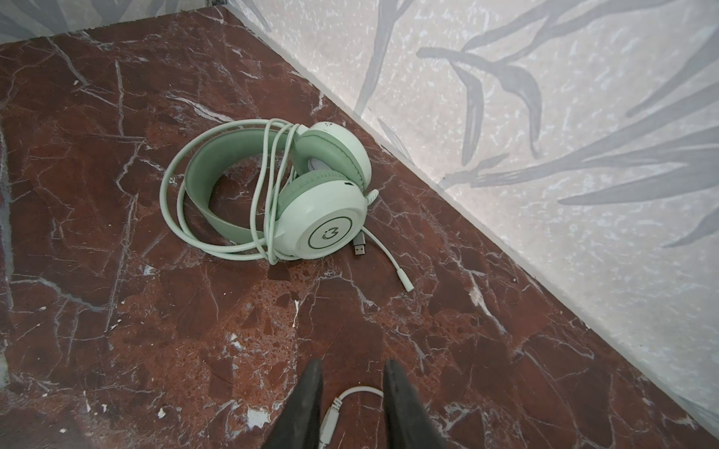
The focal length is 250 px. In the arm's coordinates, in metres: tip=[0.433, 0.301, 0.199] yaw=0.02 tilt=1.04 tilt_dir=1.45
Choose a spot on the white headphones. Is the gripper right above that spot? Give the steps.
White headphones: at (315, 209)
Where the gripper would land: (302, 387)
Offset right in the image: about -0.008 m, ignoring height (the point only appears right of the landing spot because of the viewpoint)
Offset up in the image: about 0.129 m
Image right, in the arm's axes = (cos(yaw), sin(yaw)) = (cos(0.02), sin(0.02)) = (1.000, 0.020)
Image up, in the arm's axes = (-sin(yaw), cos(yaw)) = (-0.020, 1.000)
Move = offset right * image right + offset up * image up = -0.008 * (1.000, 0.020) + 0.129 * (-0.020, 1.000) = (-0.011, 0.129) m
Goal = tip + move = (0.433, 0.301) + (-0.011, 0.129) = (0.422, 0.430) m
Distance to move = sqrt((-0.011)^2 + 0.129^2) = 0.129 m
Lined up (within 0.02 m)? 0.129 >= 0.02, so no
